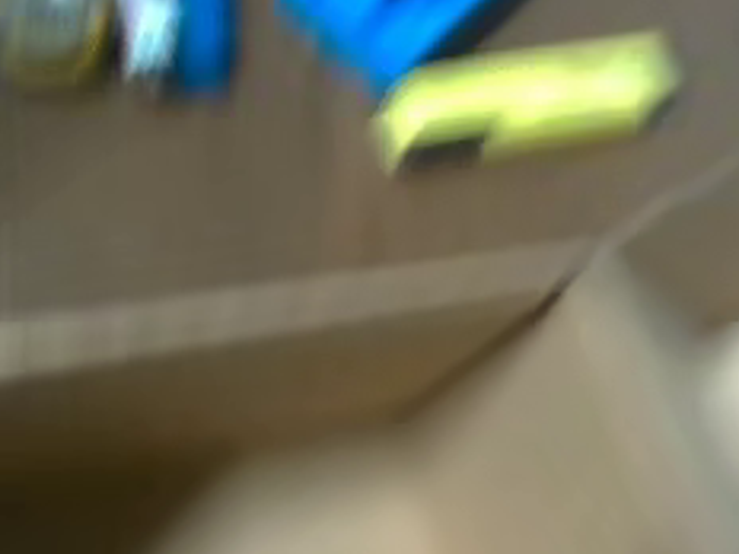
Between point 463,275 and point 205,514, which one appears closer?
point 205,514

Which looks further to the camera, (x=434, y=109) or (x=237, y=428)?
(x=434, y=109)

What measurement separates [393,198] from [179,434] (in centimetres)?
11.7

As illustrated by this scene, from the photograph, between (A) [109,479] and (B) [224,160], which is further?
(B) [224,160]

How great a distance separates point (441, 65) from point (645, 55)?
0.302 feet

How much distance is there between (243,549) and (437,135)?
149mm

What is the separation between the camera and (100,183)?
0.307 meters

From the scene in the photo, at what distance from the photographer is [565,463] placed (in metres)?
0.258

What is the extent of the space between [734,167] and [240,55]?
195mm

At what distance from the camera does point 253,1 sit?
0.355m

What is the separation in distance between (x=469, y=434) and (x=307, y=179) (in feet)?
0.329

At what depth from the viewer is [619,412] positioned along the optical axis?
0.795 ft

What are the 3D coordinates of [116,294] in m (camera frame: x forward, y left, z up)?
(0.294, 0.073, -0.005)

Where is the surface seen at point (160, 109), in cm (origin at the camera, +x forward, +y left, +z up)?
(32.5, 6.5, 5.1)

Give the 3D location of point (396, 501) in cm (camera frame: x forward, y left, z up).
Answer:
(30.0, -0.8, -6.6)

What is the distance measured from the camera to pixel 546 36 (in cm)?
40.0

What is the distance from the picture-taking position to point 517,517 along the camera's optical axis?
273 millimetres

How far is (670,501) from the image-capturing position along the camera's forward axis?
0.232 m

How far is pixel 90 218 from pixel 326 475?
0.102m

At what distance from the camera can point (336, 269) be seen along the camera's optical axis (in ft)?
1.064

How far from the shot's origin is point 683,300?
371 mm
